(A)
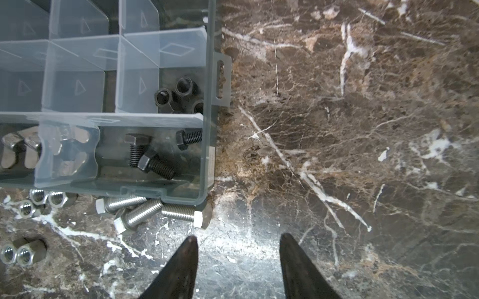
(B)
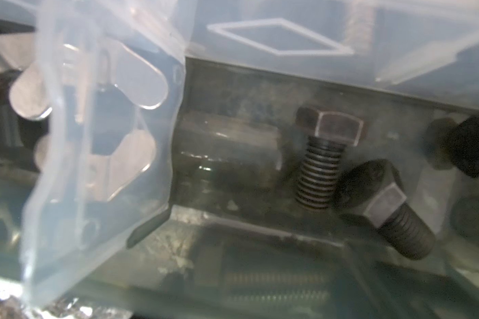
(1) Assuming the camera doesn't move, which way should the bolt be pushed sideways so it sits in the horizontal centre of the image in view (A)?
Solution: right
